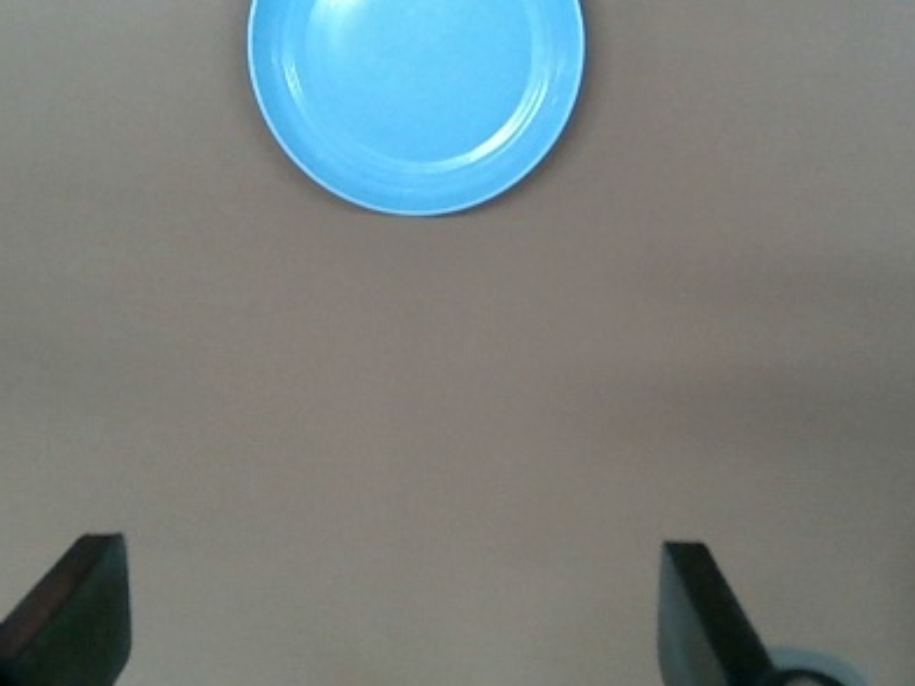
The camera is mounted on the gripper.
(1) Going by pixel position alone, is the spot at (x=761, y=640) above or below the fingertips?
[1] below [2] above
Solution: [1] below
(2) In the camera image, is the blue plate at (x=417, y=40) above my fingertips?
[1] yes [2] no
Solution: [1] yes
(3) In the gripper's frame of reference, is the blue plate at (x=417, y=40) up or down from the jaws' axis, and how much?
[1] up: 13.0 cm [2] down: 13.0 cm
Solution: [1] up: 13.0 cm
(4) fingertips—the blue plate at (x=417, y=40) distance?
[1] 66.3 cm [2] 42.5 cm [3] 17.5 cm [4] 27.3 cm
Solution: [2] 42.5 cm
